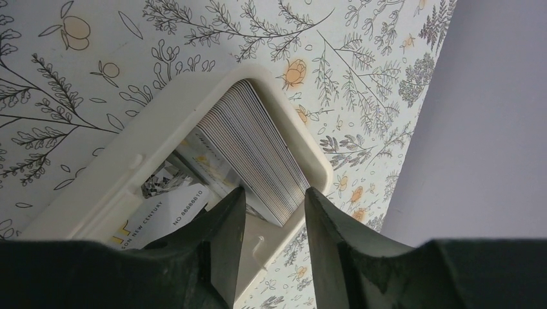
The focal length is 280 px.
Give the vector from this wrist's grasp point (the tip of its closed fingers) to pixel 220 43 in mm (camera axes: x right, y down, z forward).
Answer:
(-31, -83, 9)

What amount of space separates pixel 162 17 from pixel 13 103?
74 millimetres

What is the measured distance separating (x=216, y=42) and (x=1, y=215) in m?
0.133

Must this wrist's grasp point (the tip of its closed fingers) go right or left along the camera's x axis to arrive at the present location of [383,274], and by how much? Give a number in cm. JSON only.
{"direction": "right", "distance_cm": 1.9}

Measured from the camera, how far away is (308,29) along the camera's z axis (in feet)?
0.630

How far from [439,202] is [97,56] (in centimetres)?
37.8

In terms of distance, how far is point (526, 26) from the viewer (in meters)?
0.270

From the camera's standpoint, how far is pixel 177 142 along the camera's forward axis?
9.9cm

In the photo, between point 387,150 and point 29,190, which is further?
point 387,150

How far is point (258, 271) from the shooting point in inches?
5.90

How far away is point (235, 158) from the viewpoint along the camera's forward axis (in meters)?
0.125

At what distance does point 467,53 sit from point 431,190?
16.6cm

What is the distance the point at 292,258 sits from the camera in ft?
0.929

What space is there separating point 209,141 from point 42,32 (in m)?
0.081

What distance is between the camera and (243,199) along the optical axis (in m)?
0.133

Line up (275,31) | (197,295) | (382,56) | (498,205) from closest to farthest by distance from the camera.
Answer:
(197,295) < (275,31) < (382,56) < (498,205)

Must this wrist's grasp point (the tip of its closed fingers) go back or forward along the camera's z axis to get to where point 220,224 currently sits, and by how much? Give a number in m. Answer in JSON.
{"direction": "back", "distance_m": 0.058}

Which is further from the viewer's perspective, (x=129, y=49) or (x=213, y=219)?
(x=129, y=49)

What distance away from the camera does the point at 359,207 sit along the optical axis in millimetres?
330

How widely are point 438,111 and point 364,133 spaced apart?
13.0 centimetres

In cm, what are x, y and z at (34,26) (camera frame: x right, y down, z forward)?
(-9.6, -5.2, 11.0)

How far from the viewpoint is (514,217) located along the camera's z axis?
28.9 centimetres

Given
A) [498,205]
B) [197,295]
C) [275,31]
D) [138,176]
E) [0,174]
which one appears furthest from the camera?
[498,205]

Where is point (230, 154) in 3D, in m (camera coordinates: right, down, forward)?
(-0.020, -0.001, 0.123)

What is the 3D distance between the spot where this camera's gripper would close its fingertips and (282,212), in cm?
1.4

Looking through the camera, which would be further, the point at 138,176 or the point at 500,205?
the point at 500,205

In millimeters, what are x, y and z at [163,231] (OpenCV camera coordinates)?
(-64, 42, 158)
